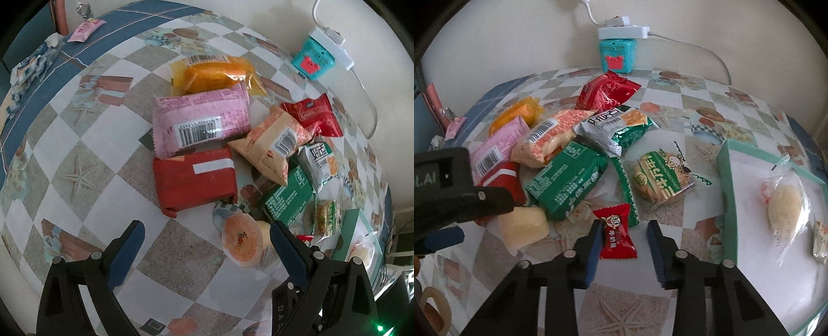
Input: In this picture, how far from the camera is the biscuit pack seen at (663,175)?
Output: ~0.131 m
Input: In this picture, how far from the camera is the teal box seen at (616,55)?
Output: ~0.270 m
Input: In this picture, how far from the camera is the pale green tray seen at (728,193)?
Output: ~0.119 m
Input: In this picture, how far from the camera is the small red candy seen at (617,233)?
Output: ~0.111 m
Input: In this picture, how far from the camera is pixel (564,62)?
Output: ~0.353 m
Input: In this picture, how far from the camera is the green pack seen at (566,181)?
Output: ~0.125 m
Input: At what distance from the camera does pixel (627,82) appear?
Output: ~0.180 m
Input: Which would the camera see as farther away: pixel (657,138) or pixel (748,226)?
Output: pixel (657,138)
